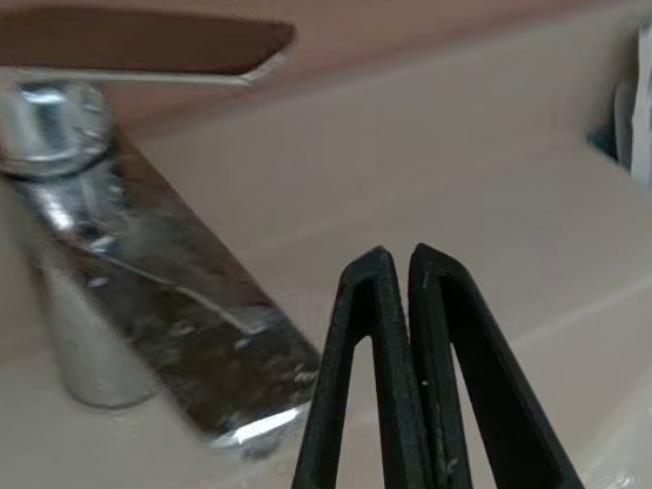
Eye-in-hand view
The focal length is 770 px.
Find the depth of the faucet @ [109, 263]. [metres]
approximately 0.236 metres
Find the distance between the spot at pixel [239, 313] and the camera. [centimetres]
approximately 20.7 centimetres
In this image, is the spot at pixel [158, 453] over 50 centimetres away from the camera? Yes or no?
no
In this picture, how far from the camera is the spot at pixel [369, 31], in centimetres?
approximately 36.8 centimetres
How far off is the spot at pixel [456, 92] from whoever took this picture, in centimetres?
approximately 39.8 centimetres
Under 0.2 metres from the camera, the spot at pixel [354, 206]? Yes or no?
no
